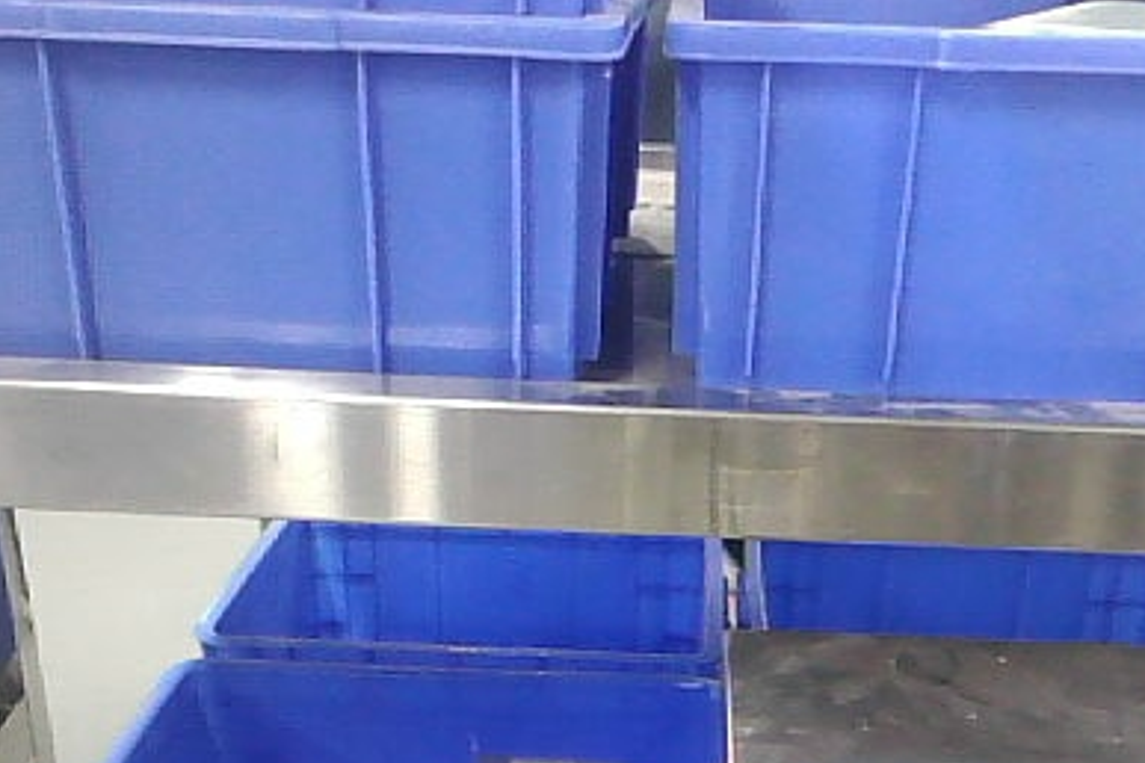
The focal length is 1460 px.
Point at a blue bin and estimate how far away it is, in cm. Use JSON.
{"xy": [936, 211], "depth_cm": 65.8}
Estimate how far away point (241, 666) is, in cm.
112.1
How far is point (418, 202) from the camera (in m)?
0.65
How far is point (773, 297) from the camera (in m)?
0.68
